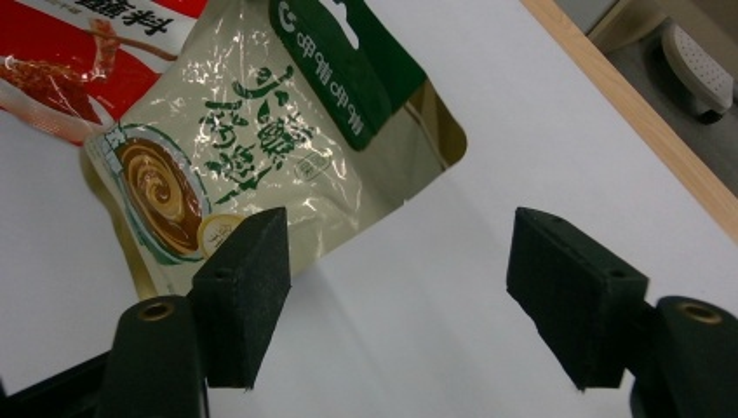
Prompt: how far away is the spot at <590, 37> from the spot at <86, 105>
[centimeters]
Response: Estimated: 150.1 cm.

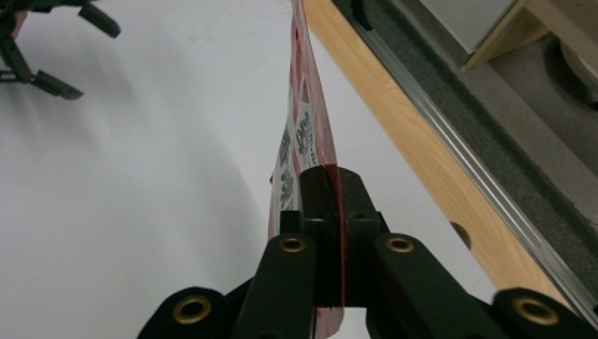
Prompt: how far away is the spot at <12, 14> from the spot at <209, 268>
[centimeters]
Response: Estimated: 31.0 cm.

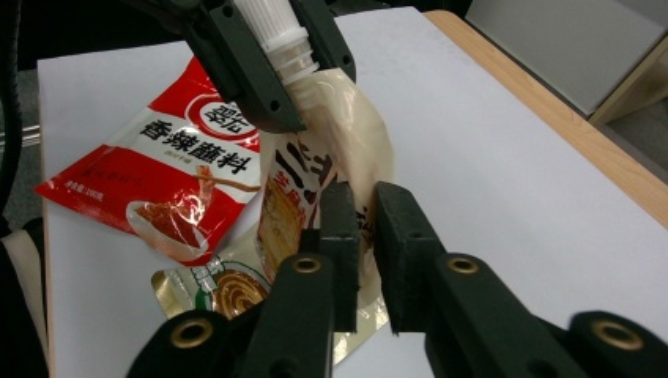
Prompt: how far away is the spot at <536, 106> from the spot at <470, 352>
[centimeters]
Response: Estimated: 48.4 cm.

